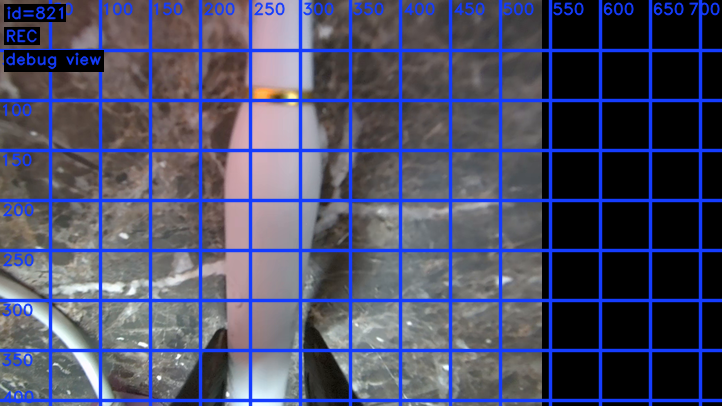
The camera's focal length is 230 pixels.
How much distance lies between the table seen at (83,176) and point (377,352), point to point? distance from the table seen at (83,176) to point (377,352) is roughly 13.1 cm
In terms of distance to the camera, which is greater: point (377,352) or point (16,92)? Comparing point (377,352) with point (16,92), the object at greater depth is point (377,352).
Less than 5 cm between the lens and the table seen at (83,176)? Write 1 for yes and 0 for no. 0
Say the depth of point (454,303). The distance between the lens and point (454,303) is 8.1 cm.
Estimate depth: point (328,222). The z-distance from the camera to point (328,222) is 7.3 cm.
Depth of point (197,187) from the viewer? The depth of point (197,187) is 7.4 cm.
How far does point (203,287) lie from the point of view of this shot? Relative to the camera, point (203,287) sits at a depth of 9.3 cm.
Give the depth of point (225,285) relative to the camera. The distance between the camera and point (225,285) comes out to 9.1 cm.
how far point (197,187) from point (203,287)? Measured in 3D, the distance from point (197,187) to point (203,287) is 4.2 cm.
